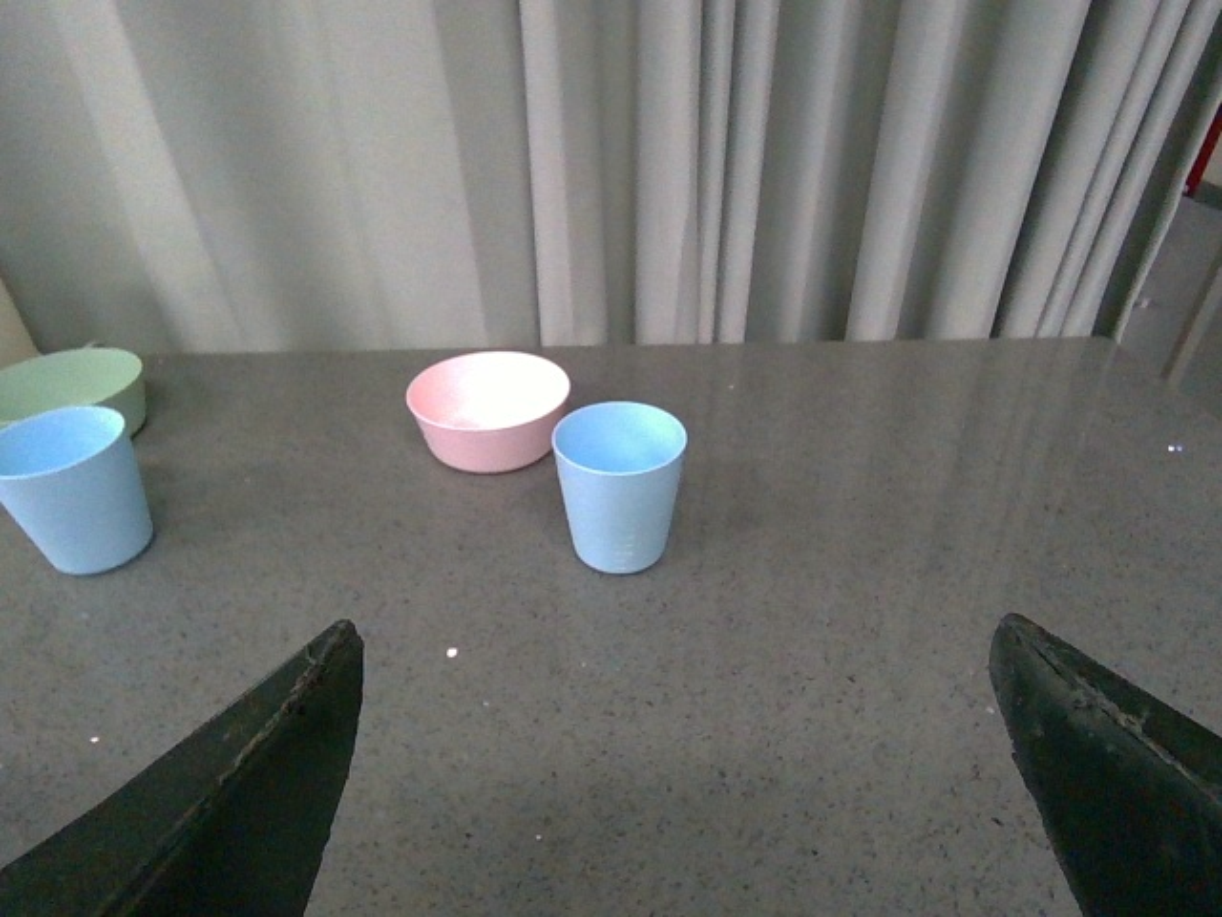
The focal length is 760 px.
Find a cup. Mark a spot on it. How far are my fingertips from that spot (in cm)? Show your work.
Where the fingertips would meet: at (670, 638), depth ≈ 10.0 cm
Cup: at (621, 449), depth ≈ 47.4 cm
Forward = object depth - fingertip depth = 47.4 - 10.0 = 37.4 cm
Right of the fingertips ≈ -0.2 cm
Down from the fingertips ≈ -3.4 cm
Distance = sqrt(forward^2 + right^2 + down^2) = sqrt(37.4^2 + (-0.2)^2 + (-3.4)^2) = 37.6 cm
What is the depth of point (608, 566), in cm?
45.2
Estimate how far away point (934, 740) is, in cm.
35.8
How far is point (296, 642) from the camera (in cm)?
41.1
